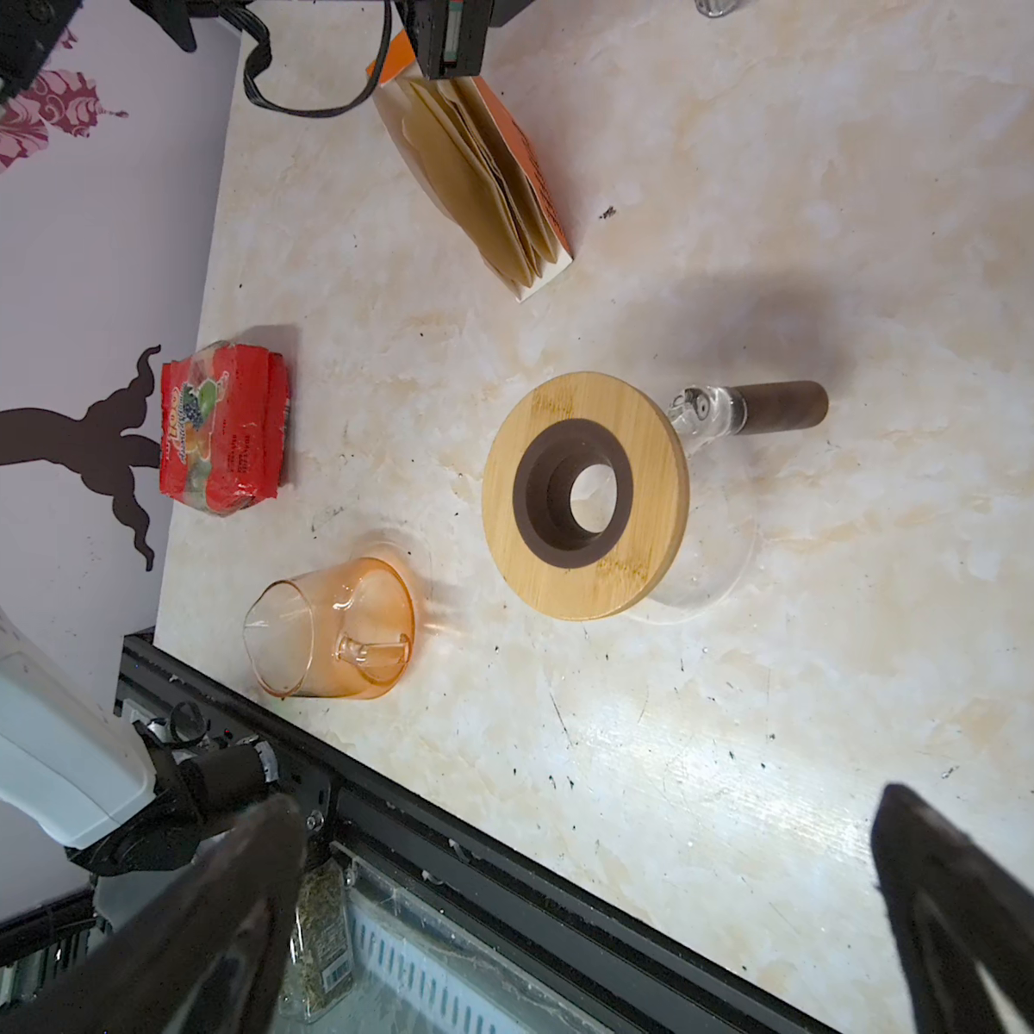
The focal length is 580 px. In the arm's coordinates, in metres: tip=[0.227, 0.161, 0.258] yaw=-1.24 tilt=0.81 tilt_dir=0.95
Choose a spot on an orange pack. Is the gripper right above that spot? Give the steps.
Orange pack: pixel (489, 178)
Where the gripper would land: (825, 660)
Offset right in the picture ≈ -0.171 m
Offset up in the picture ≈ 0.280 m
Picture right, in the arm's axes = (cos(yaw), sin(yaw)) = (cos(-1.24), sin(-1.24)) = (0.325, -0.946)
Picture up, in the arm's axes = (-sin(yaw), cos(yaw)) = (0.946, 0.325)
Move = offset right × picture right + offset up × picture up = -0.171 × (0.325, -0.946) + 0.280 × (0.946, 0.325) = (0.209, 0.253) m
Goal = tip + move = (0.227, 0.161) + (0.209, 0.253) = (0.436, 0.414) m
Length of the move = √(0.209² + 0.253²) = 0.328 m
Lined up (within 0.02 m)? 0.328 ≥ 0.02, so no
